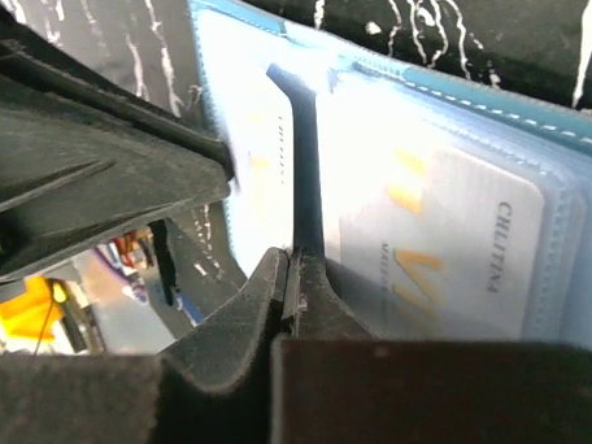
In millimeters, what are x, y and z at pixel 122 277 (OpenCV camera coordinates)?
(-138, 43, 457)

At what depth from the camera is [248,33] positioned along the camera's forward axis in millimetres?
143

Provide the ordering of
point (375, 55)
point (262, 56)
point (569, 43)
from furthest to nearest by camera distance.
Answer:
point (262, 56)
point (375, 55)
point (569, 43)

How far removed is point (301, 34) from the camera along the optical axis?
127 millimetres

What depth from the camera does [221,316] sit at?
0.319 feet

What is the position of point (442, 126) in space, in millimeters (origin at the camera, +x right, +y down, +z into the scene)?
(25, -16, 95)

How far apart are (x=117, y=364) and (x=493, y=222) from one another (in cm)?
7.3

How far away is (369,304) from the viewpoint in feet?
0.435

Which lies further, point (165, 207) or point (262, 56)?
point (165, 207)

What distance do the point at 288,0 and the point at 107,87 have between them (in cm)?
6.8

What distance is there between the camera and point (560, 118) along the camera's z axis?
84 millimetres

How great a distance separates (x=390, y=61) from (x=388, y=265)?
0.043m

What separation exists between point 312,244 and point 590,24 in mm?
89

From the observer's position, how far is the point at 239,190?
0.591 ft

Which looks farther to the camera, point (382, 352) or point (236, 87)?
point (236, 87)

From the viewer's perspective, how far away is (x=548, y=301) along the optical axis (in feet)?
0.292

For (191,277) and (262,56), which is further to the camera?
(191,277)

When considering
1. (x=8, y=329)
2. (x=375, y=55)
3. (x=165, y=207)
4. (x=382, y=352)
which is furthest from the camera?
(x=8, y=329)

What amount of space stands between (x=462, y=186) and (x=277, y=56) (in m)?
0.061

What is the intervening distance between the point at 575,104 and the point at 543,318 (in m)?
0.035

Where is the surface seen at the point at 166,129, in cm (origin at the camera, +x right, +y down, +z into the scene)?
(-4.0, -2.9, 17.4)

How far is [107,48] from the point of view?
270mm

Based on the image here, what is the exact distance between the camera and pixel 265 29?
141 millimetres
